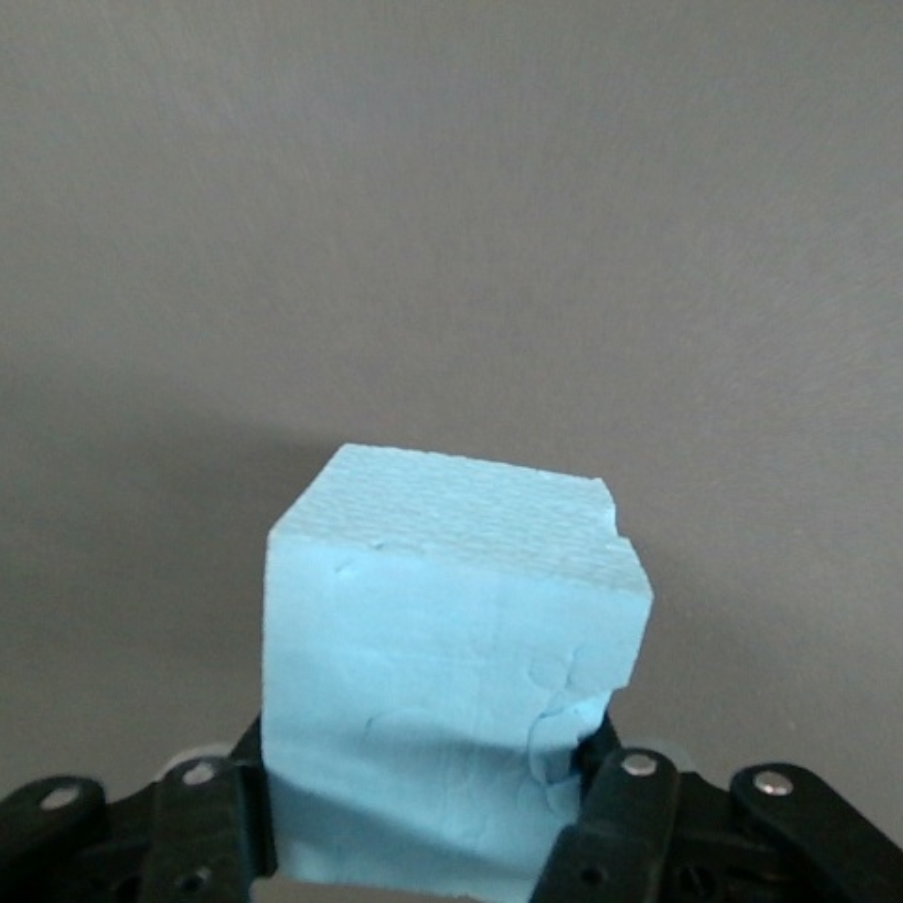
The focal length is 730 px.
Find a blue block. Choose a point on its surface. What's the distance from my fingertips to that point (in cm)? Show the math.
Where the fingertips would meet: pixel (441, 735), depth ≈ 16.4 cm
Blue block: pixel (458, 601), depth ≈ 11.9 cm
Ahead = object depth − fingertip depth = 11.9 − 16.4 = -4.5 cm
Right of the fingertips ≈ 0.6 cm
Down from the fingertips ≈ -3.9 cm
Straight-line distance = √(ahead² + right² + down²) = √((-4.5)² + 0.6² + (-3.9)²) = 6.0 cm
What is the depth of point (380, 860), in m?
0.130
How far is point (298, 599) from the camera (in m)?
0.118
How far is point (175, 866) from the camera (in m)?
0.087
